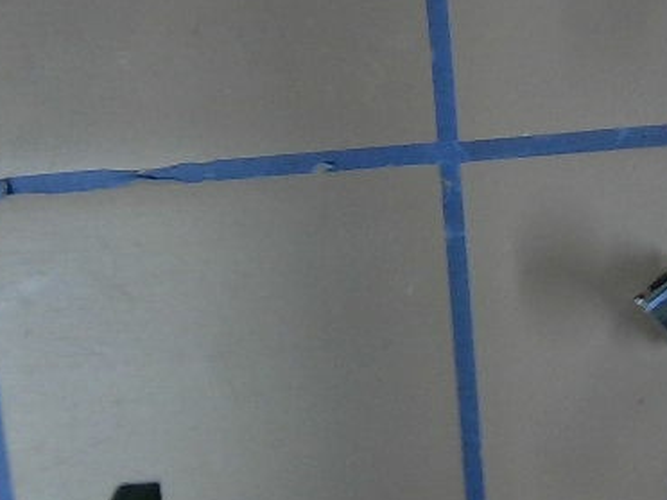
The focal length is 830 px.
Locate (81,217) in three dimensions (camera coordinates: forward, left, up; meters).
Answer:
(0.407, 0.122, 0.016)

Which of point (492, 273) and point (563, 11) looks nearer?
point (563, 11)

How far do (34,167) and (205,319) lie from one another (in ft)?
0.362

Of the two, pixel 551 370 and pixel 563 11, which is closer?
pixel 563 11

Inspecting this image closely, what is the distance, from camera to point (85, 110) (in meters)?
0.397

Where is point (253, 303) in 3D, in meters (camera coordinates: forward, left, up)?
(0.409, 0.039, -0.026)

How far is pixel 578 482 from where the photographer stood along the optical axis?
41.5 cm

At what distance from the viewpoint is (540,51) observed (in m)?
0.377

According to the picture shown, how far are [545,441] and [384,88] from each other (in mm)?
189

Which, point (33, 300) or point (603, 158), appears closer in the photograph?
point (603, 158)

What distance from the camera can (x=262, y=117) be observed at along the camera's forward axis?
392 mm

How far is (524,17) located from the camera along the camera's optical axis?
0.375m

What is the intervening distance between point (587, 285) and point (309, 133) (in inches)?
5.93

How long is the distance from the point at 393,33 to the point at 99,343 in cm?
20.8

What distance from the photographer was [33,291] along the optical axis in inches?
16.35

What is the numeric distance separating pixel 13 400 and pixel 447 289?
22.3cm

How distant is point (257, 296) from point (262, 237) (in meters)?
0.029

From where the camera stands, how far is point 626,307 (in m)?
0.397

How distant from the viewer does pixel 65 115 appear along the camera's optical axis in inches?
15.67

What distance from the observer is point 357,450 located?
1.376 ft

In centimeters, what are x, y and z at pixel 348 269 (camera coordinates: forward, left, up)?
(40.3, -0.7, -0.9)
